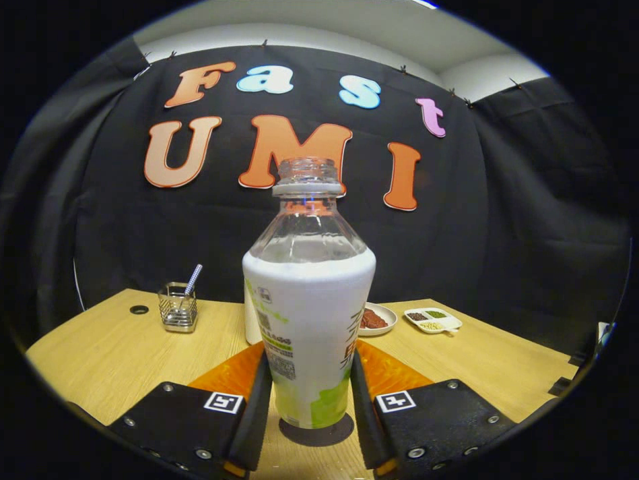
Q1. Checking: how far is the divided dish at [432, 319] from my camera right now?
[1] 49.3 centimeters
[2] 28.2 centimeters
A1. [1]

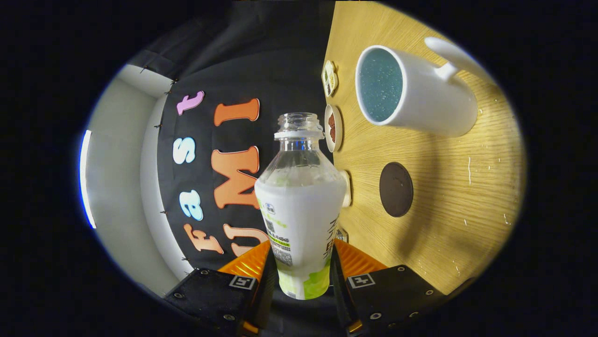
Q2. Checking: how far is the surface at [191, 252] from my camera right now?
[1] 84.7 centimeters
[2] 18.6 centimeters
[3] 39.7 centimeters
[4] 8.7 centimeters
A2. [1]

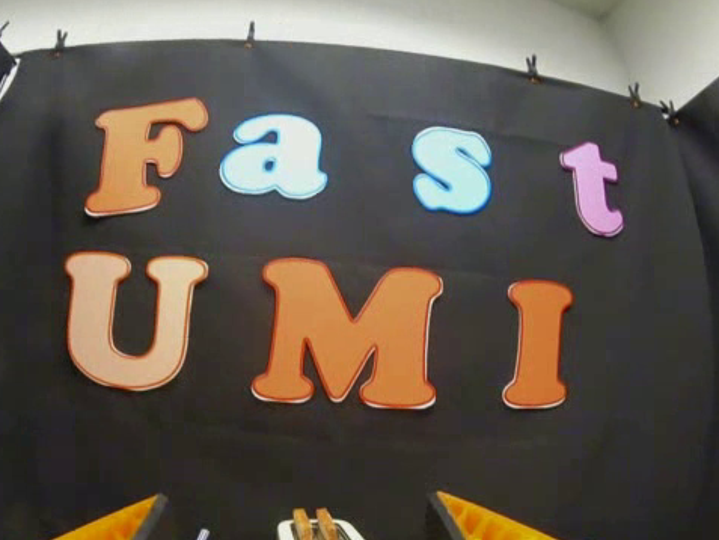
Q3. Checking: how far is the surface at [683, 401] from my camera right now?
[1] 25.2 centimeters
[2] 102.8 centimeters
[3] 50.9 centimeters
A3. [2]

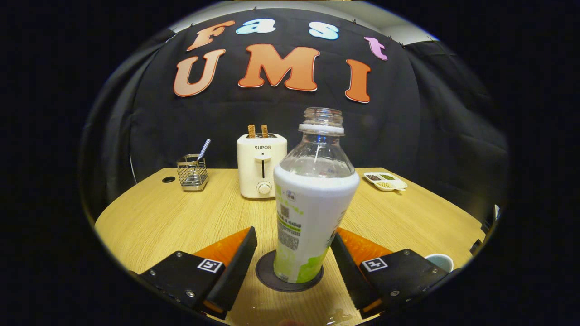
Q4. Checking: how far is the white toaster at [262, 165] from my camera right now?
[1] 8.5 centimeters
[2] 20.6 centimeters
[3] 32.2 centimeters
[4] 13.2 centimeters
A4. [3]

